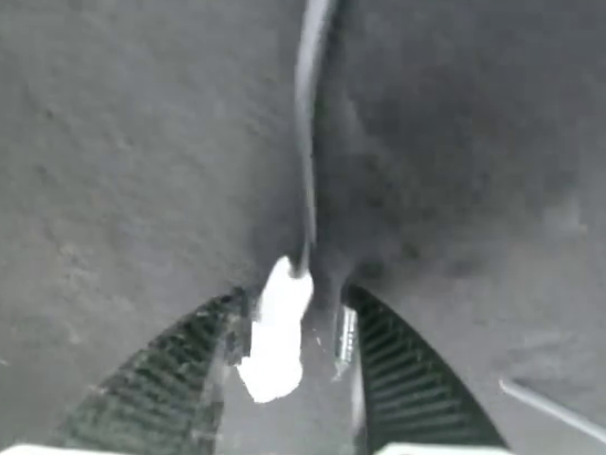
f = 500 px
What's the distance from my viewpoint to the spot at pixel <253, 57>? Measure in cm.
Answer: ~7.9 centimetres
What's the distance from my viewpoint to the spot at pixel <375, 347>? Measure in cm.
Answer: ~10.6 centimetres
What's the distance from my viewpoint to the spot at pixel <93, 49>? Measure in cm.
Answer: ~7.7 centimetres
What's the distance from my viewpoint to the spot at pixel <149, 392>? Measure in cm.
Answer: ~9.1 centimetres
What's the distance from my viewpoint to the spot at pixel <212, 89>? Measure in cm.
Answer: ~8.4 centimetres
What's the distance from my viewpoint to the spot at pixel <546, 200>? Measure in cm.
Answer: ~10.7 centimetres
